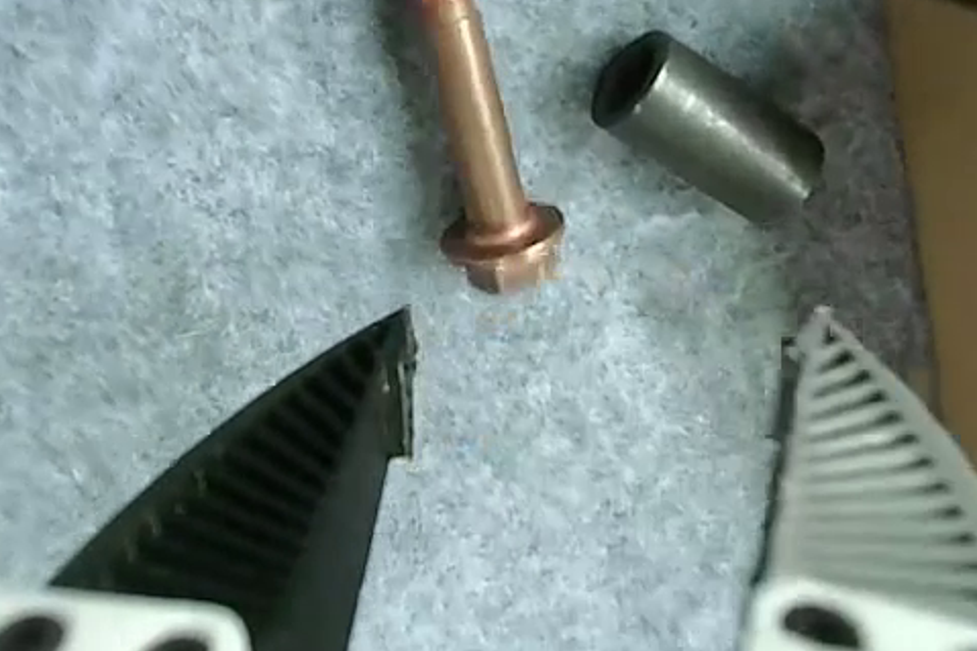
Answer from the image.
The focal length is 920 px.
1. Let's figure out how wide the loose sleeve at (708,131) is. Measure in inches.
0.7 inches wide.
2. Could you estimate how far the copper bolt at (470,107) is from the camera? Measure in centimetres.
I'd say 14.3 centimetres.
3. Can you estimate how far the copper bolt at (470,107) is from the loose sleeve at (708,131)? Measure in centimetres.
Somewhere around 3.7 centimetres.
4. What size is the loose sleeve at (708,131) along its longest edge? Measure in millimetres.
39 millimetres end to end.
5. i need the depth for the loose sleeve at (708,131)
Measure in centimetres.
About 14.2 centimetres.
